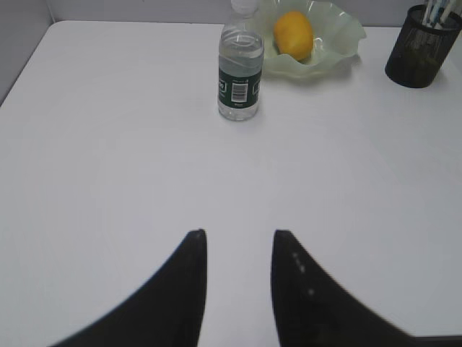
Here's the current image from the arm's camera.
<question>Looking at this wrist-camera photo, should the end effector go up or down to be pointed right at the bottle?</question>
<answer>Up</answer>
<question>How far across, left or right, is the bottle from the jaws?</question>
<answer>8mm to the right</answer>
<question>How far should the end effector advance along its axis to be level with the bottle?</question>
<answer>352mm</answer>
